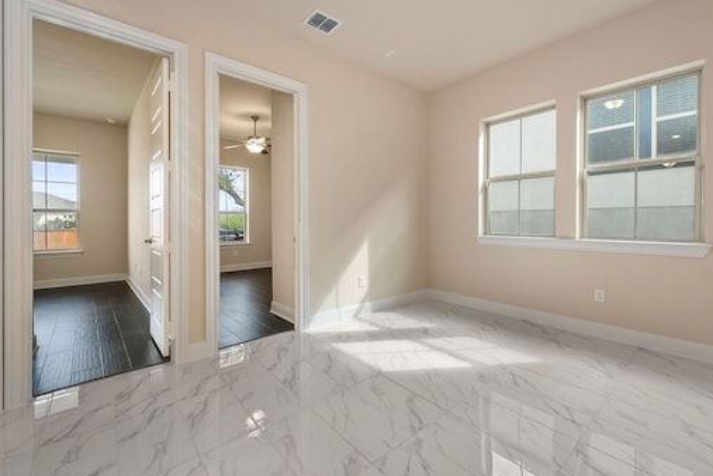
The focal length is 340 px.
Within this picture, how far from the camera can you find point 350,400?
2186mm

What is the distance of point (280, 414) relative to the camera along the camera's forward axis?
2044mm

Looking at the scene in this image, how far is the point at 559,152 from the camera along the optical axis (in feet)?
11.3

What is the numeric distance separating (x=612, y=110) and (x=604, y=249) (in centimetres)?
135

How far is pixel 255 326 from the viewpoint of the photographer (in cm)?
376

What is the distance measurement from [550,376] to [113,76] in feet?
19.1

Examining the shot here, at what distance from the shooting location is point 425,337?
3302 mm

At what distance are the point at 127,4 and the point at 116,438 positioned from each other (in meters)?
2.82

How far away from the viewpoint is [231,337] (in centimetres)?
339

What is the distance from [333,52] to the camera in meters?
3.69

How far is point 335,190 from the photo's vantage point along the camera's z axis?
3.79m

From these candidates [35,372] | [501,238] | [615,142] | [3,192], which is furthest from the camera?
[501,238]

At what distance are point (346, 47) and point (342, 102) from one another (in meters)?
0.55

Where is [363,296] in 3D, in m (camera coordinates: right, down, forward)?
(0.09, 0.70, 4.11)

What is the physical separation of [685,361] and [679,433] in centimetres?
125

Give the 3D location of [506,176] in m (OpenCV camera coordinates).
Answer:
(1.81, -0.73, 3.98)

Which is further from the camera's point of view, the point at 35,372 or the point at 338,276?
the point at 338,276

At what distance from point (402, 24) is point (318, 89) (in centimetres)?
104

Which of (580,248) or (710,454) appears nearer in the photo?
(710,454)

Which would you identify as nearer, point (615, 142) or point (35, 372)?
point (35, 372)

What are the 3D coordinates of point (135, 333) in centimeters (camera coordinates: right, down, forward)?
(-222, 96, 355)

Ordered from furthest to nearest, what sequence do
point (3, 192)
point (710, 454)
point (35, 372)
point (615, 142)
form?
point (615, 142) → point (35, 372) → point (3, 192) → point (710, 454)

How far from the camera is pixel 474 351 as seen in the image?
2934 millimetres
